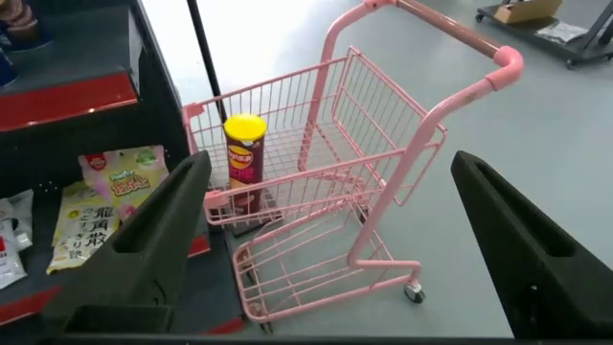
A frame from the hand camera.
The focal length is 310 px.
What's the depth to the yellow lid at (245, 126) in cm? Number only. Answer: 52.4
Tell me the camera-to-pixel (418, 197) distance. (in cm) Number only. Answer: 146.5
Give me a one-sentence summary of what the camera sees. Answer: A small two-tier shopping cart stands on a grey floor beside a dark shelf with snack bags, with a tall chip can next to the cart and black gripper fingers at the photo's edges.
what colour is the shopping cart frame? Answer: Light pink
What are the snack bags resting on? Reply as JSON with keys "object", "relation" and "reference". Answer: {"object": "snack bags", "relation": "on", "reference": "dark shelf"}
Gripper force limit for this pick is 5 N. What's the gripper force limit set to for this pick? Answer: The gripper force limit is 5 N.
